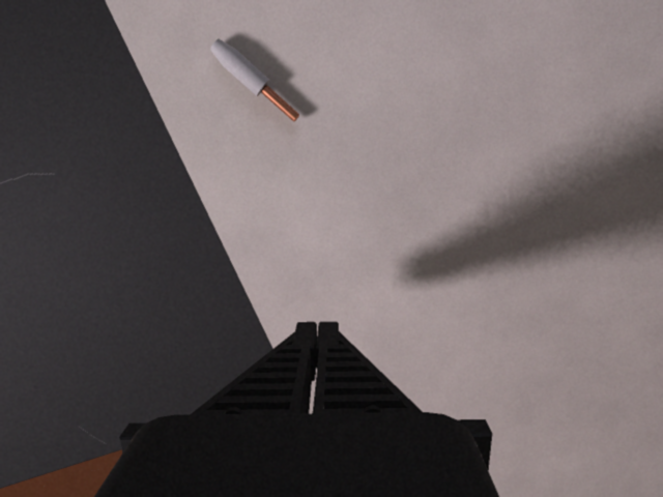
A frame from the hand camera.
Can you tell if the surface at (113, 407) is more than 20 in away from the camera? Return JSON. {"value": false}
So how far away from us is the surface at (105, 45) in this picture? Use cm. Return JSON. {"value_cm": 16.3}
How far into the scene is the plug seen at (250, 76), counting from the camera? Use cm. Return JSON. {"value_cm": 16.0}
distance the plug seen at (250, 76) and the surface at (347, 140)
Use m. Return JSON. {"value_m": 0.047}
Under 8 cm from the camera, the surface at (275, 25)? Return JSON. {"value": false}
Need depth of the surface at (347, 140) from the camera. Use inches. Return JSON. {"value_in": 7.0}
